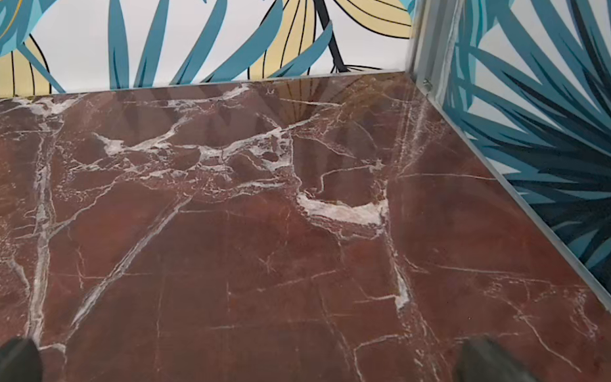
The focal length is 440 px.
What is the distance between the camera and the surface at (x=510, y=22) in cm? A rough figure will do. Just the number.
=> 41
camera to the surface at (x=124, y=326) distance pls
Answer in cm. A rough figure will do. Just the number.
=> 25
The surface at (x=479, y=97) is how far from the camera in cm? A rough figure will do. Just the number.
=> 48
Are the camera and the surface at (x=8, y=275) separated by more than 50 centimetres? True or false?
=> false
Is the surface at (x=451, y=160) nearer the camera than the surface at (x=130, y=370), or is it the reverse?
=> surface at (x=130, y=370)
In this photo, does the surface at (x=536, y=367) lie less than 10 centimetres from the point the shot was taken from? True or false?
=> false
